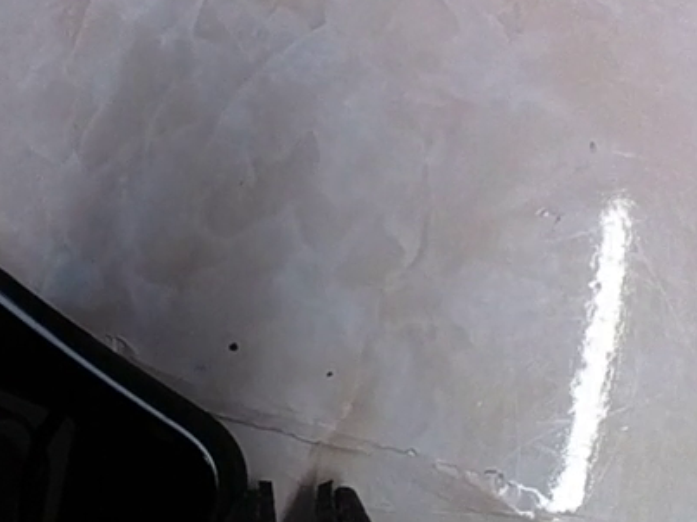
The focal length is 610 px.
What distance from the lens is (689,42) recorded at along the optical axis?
0.388ft

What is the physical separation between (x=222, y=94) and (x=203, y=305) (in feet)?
0.15

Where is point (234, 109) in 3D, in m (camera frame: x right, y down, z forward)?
(-0.023, -0.031, 0.121)

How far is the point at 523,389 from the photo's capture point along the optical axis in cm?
10.4

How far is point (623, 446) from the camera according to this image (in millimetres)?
100

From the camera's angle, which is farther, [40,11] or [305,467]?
[40,11]

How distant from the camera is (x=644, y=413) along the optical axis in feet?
0.33

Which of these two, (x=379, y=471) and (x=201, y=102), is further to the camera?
(x=201, y=102)

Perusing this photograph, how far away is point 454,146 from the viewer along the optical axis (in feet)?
0.38

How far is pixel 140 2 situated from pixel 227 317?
79 mm

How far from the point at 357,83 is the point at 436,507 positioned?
0.270 ft

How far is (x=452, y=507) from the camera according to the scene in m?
0.10

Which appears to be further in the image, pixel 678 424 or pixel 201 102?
pixel 201 102

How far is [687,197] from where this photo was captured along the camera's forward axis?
0.360 feet

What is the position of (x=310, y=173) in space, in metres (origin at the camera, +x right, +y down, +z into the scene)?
(-0.007, -0.017, 0.117)

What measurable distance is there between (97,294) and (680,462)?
0.12m

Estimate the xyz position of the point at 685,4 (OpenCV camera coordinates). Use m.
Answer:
(0.081, -0.058, 0.121)

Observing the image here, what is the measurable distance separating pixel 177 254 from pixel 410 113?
0.05 meters

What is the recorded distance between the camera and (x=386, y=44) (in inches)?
4.83

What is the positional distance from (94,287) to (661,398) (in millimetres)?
110

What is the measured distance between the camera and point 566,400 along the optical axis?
10.3 centimetres
